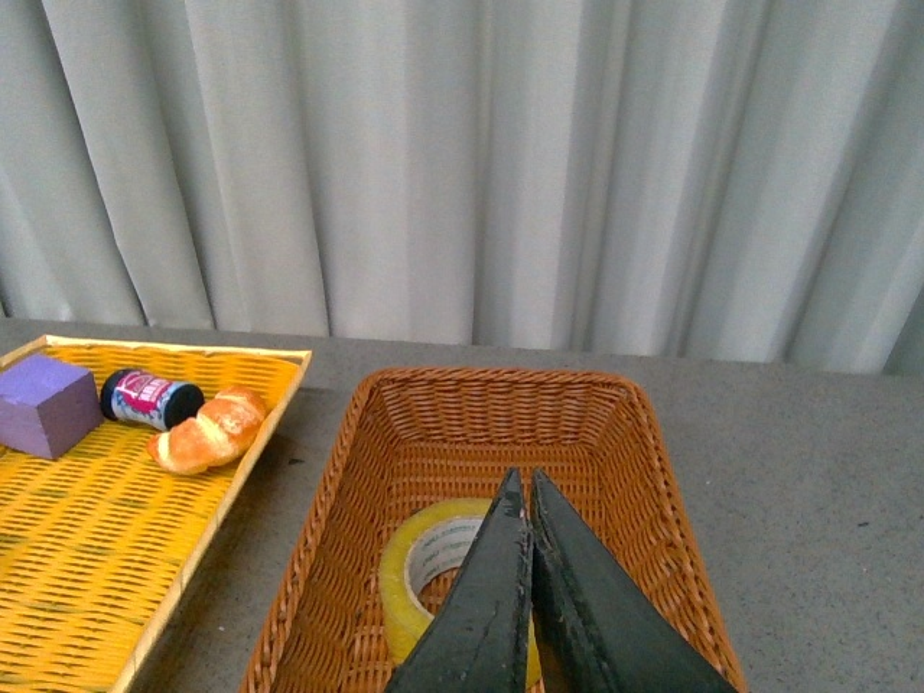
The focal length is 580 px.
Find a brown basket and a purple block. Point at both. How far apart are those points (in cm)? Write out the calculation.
Brown basket: at (428, 436), depth ≈ 50.9 cm
Purple block: at (49, 403), depth ≈ 46.7 cm
Gap across the image ≈ 30.9 cm
Depth gap = 50.9 − 46.7 = 4.2 cm
Distance = √(gap across the image² + depth gap²) = √(30.9² + 4.2²) = 31.2 cm
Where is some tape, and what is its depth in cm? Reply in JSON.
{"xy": [430, 542], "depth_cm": 36.0}
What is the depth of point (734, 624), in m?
0.373
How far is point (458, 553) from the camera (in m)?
0.379
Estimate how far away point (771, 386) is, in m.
0.617
